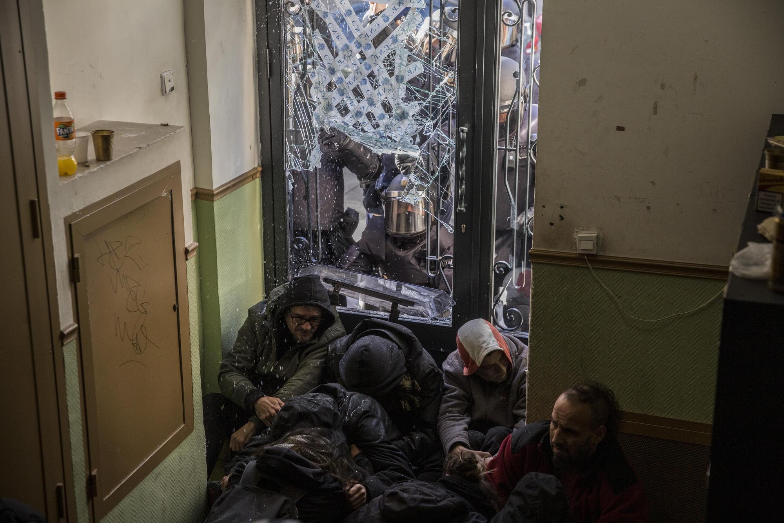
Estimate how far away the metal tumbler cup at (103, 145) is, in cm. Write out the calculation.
Edges: (102, 129), (102, 161)
True size ≈ 9.3 cm
Size in pixels = 161 - 129 = 32 px
Focal length ≈ 830 px
Depth = focal length · true size / size in pixels = 830 · 9.3 / 32 = 241.2 cm
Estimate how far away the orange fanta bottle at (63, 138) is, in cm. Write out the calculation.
Edges: (61, 91), (69, 175)
True size ≈ 23.4 cm
Size in pixels = √((69 - 61)² + (175 - 91)²) = 84 px
Depth = focal length · true size / size in pixels = 830 · 23.4 / 84 = 231.2 cm
